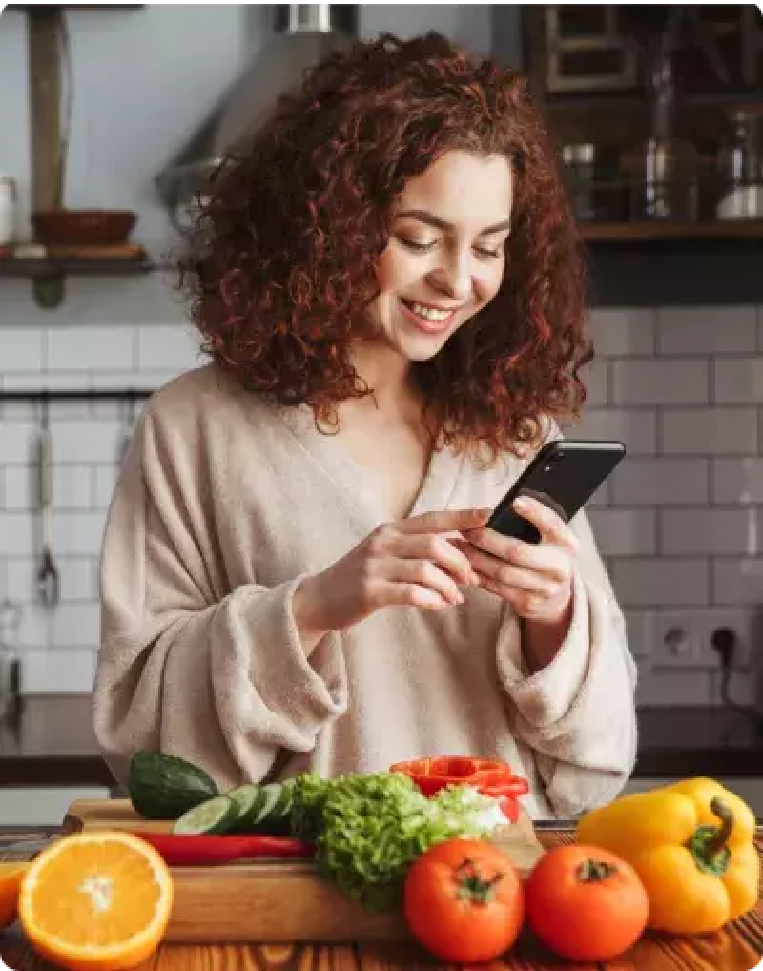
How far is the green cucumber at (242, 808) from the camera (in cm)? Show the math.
Endpoints: (240, 786), (240, 831)
True span ≈ 2.8 cm
Apparent span = 831 − 786 = 45 px
Focal length ≈ 2380 px
Distance from the camera = focal length × true span / apparent span = 2380 × 2.8 / 45 = 148.1 cm
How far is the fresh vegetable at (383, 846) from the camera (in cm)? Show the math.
Endpoints: (291, 831), (505, 825)
True span ≈ 12.3 cm
Apparent span = √((505 − 291)² + (831 − 825)²) = 214 px
Distance from the camera = focal length × true span / apparent span = 2380 × 12.3 / 214 = 136.8 cm
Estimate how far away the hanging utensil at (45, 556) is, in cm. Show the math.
Endpoints: (48, 400), (48, 607)
True span ≈ 29.0 cm
Apparent span = 607 − 400 = 207 px
Distance from the camera = focal length × true span / apparent span = 2380 × 29.0 / 207 = 333.4 cm
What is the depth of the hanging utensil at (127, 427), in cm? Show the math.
Endpoints: (124, 391), (120, 463)
True span ≈ 10.1 cm
Apparent span = √((124 − 120)² + (463 − 391)²) = 72 px
Distance from the camera = focal length × true span / apparent span = 2380 × 10.1 / 72 = 333.9 cm
